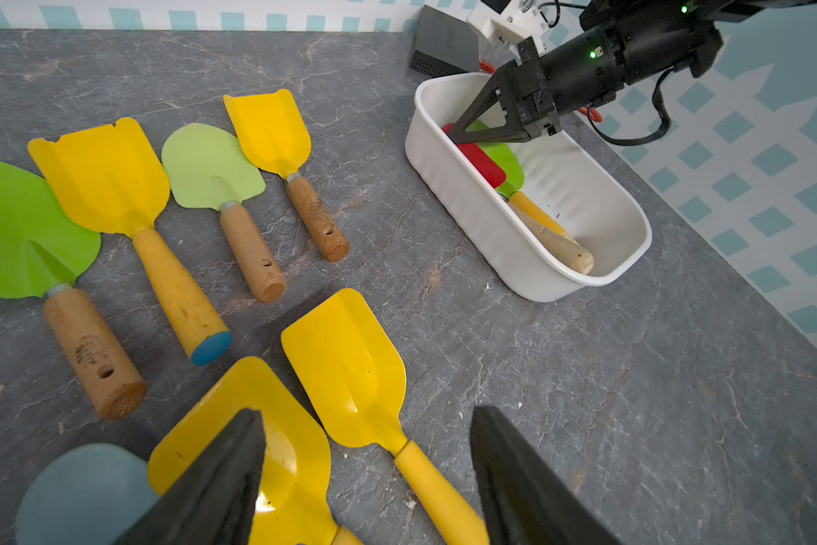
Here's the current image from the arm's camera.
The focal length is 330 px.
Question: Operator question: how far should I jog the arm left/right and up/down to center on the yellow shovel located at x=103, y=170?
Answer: 19.8 centimetres to the left, then 1.8 centimetres up

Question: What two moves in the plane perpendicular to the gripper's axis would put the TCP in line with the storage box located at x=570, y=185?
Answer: 24.0 centimetres to the right, then 3.3 centimetres down

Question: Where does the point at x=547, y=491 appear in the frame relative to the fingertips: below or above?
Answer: below

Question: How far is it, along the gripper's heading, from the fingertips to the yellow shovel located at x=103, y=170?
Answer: approx. 18.6 centimetres

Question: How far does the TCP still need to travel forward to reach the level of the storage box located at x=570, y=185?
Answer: approx. 30.6 centimetres

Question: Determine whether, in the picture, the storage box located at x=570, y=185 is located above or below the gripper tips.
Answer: above

